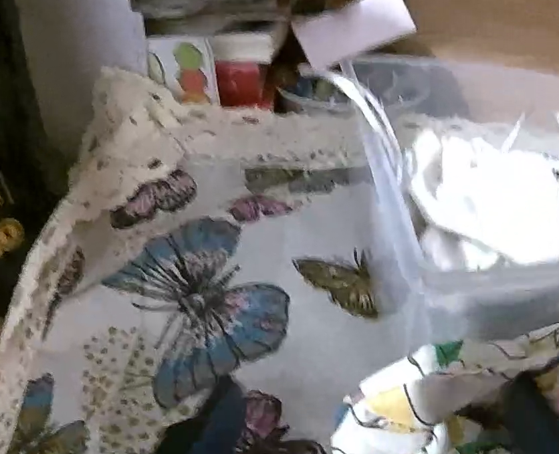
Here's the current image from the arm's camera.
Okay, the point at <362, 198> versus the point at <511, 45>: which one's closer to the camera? the point at <362, 198>
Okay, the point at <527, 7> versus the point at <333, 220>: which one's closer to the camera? the point at <333, 220>
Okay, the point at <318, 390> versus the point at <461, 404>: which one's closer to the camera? the point at <461, 404>
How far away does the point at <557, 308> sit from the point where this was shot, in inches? 3.6 in
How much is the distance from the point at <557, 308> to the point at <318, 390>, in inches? 3.4 in
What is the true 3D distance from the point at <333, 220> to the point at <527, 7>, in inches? 10.3 in
